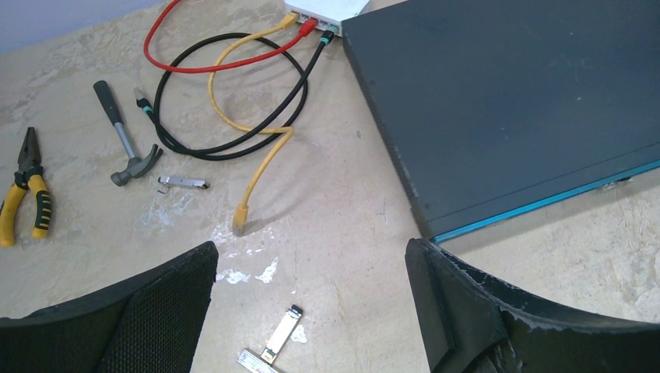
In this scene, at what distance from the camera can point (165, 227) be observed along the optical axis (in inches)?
15.19

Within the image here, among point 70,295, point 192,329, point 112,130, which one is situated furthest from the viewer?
point 112,130

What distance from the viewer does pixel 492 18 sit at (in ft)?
1.291

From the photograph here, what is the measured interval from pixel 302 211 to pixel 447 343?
0.289 m

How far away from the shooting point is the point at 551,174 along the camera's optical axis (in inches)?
12.85

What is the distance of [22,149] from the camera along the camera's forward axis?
0.423 meters

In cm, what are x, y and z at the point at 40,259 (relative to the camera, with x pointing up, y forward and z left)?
(-8.1, 38.5, 34.4)

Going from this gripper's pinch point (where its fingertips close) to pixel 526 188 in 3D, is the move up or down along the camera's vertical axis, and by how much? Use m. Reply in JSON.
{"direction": "up", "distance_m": 0.025}

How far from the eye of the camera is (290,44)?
1.461 feet

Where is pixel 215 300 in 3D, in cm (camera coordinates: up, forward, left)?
(-11.8, 35.4, 12.7)

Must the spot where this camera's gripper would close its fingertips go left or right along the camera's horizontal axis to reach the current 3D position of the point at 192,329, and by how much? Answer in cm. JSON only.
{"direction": "left", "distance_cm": 4.1}

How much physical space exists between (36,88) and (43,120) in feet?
0.198

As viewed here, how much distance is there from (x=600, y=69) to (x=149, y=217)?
0.535 m

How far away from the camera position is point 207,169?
0.407 meters

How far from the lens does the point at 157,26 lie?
1.585ft

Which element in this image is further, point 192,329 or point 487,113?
point 487,113

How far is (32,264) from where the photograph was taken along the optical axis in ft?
1.258

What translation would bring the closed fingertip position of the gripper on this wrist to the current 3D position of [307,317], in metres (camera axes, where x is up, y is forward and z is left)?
(-0.107, 0.193, 0.021)

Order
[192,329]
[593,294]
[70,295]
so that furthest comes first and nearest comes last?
1. [70,295]
2. [593,294]
3. [192,329]

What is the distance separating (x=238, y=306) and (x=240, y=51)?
33.7cm

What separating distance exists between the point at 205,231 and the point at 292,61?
9.76 inches

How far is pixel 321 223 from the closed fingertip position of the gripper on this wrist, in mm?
226

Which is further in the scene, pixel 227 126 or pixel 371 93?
pixel 227 126

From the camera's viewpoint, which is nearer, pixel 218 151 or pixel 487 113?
pixel 487 113

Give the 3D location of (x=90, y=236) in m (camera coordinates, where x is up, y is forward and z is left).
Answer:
(-0.055, 0.389, 0.288)

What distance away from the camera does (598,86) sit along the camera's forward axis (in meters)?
0.353

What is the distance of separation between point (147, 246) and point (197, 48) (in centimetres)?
28.3
